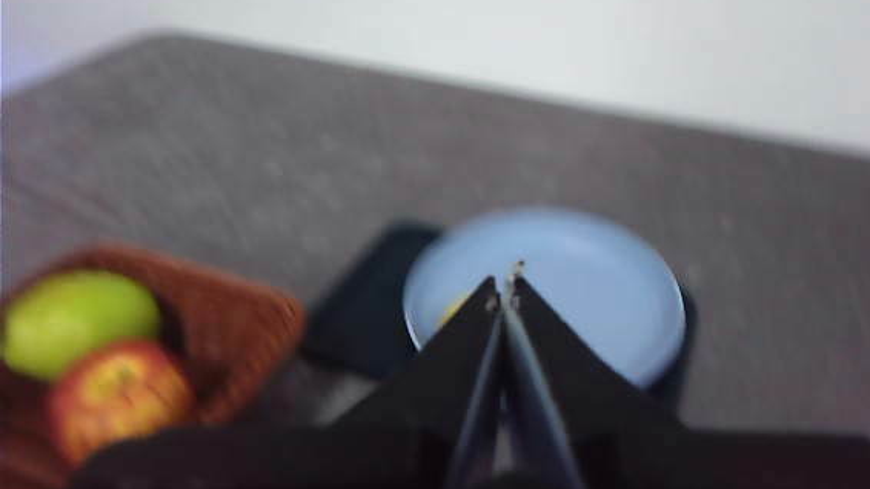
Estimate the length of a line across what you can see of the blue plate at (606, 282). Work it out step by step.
Physical size ≈ 19.8 cm
Edges: (415, 264), (683, 312)
Size in the image = √((683 − 415)² + (312 − 264)²) = 272 px
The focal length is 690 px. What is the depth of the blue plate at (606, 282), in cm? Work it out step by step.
Distance = focal length × physical size ÷ size in the image = 690 × 19.8 ÷ 272 = 50.2 cm
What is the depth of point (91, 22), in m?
1.06
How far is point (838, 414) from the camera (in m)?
0.45
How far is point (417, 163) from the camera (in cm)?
70.7
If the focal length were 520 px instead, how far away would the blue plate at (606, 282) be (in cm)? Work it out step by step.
Distance = focal length × physical size ÷ size in the image = 520 × 19.8 ÷ 272 = 37.9 cm
